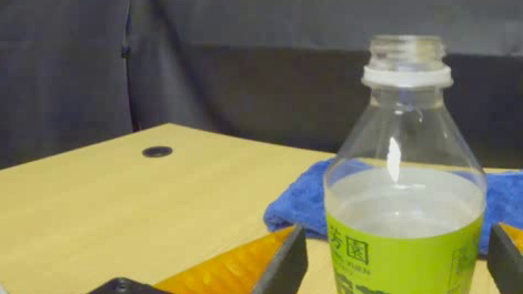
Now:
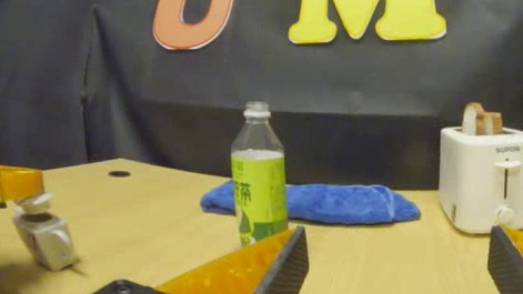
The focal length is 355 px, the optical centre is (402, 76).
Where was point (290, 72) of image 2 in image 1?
out of view
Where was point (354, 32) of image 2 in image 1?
out of view
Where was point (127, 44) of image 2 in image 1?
out of view
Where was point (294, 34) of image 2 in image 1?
out of view
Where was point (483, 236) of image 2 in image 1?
out of view
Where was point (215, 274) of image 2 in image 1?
on the gripper
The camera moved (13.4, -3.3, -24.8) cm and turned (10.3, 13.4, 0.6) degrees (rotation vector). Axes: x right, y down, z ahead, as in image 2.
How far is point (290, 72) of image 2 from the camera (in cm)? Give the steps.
Same point in image 1: out of view, so can't triangulate
Estimated depth ≈ 73.1 cm
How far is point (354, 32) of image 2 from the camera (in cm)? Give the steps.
Same point in image 1: out of view, so can't triangulate
Estimated depth ≈ 73.0 cm
